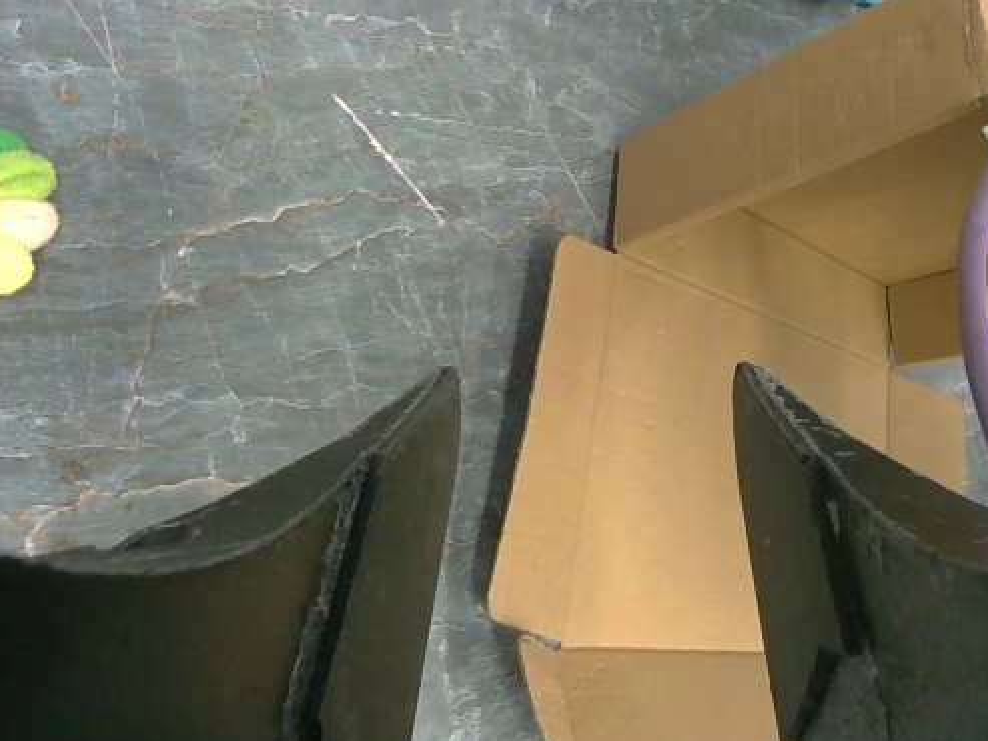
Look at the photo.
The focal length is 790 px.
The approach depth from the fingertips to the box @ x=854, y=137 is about 0.14 metres.
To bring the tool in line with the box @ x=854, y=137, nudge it right.
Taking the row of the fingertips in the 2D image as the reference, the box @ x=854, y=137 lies above it.
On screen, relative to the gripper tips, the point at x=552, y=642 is lower.
